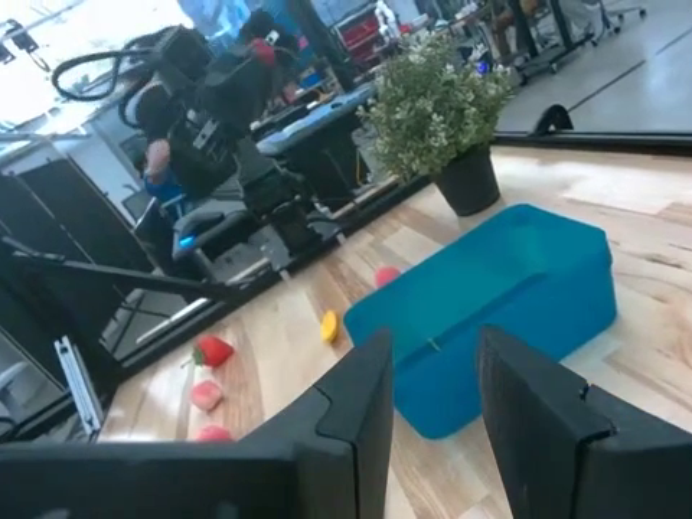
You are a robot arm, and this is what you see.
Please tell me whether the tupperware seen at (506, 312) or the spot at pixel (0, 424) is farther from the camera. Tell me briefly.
The spot at pixel (0, 424) is further away.
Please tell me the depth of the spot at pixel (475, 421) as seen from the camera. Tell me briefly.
31.5 cm.
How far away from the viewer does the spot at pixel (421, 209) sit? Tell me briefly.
71.6 cm.
